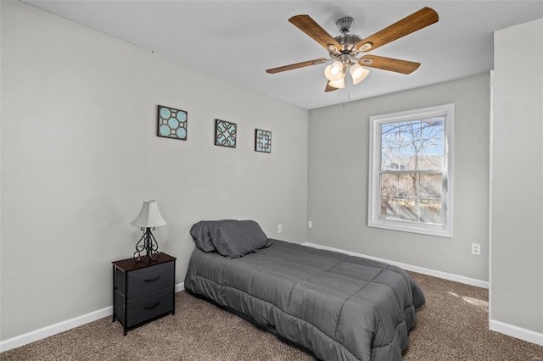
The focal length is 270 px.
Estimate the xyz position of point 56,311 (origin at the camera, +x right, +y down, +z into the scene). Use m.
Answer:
(-1.71, 1.04, 2.13)

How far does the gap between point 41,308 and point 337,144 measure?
13.2ft

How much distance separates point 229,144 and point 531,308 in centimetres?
326

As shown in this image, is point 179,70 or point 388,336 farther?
point 179,70

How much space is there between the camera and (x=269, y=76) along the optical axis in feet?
10.8

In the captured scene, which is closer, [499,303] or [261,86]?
[499,303]

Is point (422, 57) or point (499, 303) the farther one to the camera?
point (422, 57)

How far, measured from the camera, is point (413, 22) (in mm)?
1553

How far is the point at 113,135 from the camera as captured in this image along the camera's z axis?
2.44 meters

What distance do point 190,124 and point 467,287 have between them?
3714 mm

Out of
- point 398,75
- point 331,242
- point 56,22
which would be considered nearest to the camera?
point 56,22

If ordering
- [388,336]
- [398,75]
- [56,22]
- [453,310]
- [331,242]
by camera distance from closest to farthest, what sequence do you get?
[388,336]
[56,22]
[453,310]
[398,75]
[331,242]

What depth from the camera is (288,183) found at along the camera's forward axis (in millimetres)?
4434

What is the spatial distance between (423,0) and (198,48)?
193cm

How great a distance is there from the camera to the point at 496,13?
79.0 inches

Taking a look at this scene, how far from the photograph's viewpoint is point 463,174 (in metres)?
3.26

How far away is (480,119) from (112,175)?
4.01 m

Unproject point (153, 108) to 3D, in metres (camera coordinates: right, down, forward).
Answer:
(-1.19, -0.73, 2.72)

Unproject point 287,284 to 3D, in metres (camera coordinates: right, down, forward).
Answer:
(0.12, 0.80, 2.08)

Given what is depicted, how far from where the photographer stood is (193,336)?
6.97 ft

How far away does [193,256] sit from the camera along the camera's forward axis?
291cm

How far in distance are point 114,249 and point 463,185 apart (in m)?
3.90

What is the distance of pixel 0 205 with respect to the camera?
1.89 metres
